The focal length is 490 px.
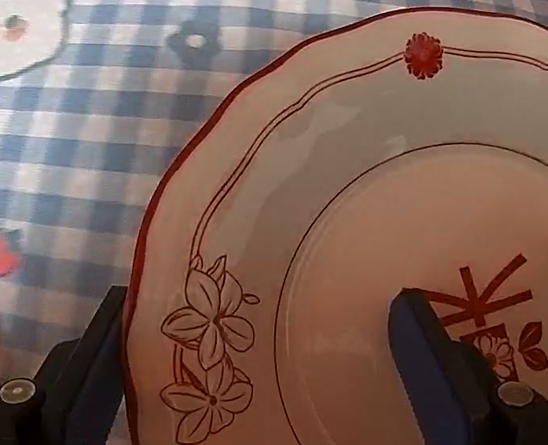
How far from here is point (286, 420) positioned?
0.12 metres

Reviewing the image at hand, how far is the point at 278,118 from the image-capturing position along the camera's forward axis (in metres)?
0.12

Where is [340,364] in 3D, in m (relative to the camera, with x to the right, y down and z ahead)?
(0.018, 0.038, 0.127)

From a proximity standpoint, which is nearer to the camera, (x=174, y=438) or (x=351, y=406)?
(x=174, y=438)

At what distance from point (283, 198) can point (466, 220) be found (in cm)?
5.5

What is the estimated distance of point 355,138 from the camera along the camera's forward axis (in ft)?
0.44

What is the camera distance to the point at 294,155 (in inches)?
5.03

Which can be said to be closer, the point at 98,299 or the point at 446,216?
the point at 446,216

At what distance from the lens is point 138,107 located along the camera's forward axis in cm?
22.7

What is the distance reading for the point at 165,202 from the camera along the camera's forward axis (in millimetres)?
114

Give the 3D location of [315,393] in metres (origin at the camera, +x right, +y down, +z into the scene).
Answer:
(0.011, 0.045, 0.123)

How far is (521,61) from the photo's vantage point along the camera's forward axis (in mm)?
130

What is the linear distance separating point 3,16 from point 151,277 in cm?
23.2

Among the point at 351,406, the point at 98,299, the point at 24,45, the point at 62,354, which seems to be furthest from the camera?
the point at 24,45

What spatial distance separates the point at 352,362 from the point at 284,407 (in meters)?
0.02

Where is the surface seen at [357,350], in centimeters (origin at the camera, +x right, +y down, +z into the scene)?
(2.2, 3.5, 12.8)

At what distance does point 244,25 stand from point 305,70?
5.29 inches

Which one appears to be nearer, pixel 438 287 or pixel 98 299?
pixel 438 287

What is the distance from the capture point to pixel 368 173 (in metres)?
0.14

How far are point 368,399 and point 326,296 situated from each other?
0.101 feet

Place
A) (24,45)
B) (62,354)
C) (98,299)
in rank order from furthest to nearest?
(24,45) > (98,299) > (62,354)

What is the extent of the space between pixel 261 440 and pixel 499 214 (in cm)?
9.2

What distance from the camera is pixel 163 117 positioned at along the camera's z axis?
226 mm
